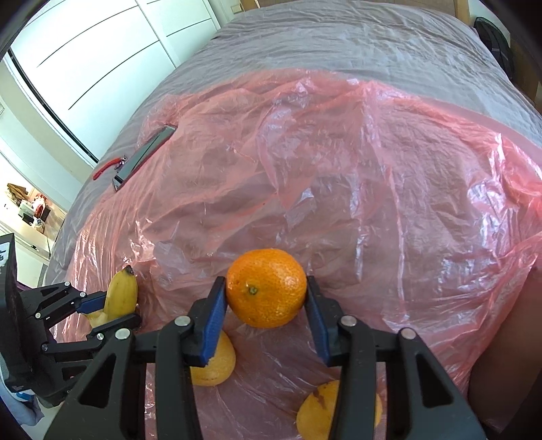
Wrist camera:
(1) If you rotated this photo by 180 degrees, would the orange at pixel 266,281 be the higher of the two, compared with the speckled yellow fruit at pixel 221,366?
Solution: No.
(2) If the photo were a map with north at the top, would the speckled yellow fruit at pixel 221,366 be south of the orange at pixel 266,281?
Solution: Yes.
